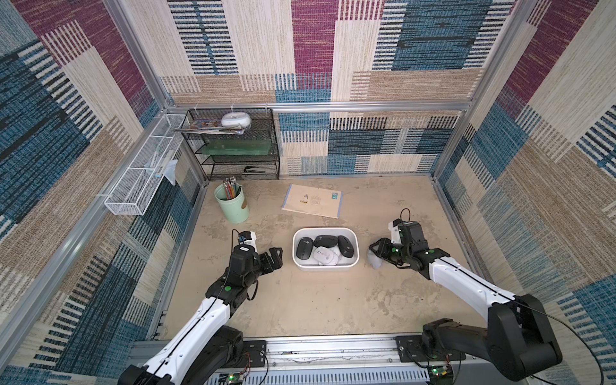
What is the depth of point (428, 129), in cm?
107.3
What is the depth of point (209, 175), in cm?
113.6
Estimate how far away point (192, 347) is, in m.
0.466
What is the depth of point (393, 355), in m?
0.749
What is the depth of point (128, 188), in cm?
72.3
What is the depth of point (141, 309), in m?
0.812
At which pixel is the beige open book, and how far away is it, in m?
(299, 199), 1.129 m
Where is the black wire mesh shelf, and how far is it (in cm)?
(252, 154), 94.9 cm
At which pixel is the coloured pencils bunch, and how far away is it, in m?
(231, 189), 0.975 m
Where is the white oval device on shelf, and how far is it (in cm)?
(243, 119), 89.6 cm
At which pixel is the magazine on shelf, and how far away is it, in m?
(209, 126), 0.934 m
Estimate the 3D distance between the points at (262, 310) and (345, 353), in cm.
29.8
